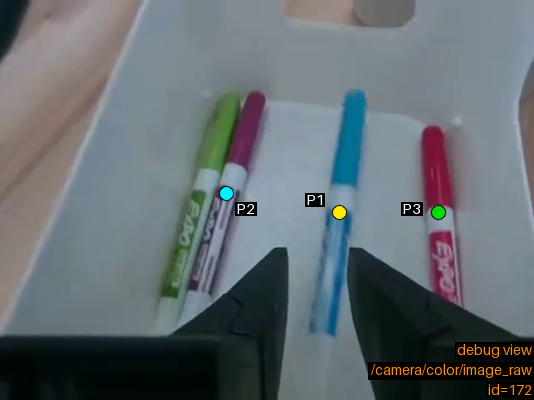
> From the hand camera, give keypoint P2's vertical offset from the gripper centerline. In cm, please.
up: 0.4
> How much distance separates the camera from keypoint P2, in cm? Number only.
16.2
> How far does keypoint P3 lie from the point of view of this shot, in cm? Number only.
15.8
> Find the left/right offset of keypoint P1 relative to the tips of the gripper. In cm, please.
right: 1.3
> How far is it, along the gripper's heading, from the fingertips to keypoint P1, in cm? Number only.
5.4
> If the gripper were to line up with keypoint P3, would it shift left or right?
right
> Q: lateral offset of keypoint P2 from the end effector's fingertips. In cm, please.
left: 3.8
